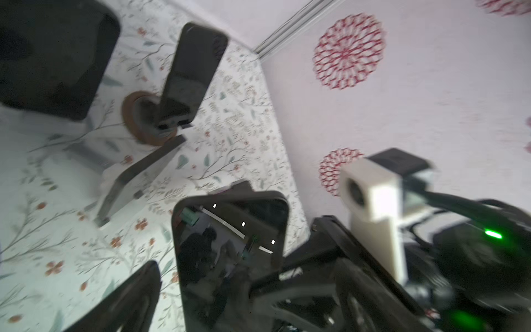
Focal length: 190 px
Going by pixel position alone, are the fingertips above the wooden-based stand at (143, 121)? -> no
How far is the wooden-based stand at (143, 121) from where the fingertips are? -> 29.6 centimetres
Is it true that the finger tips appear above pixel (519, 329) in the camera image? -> yes
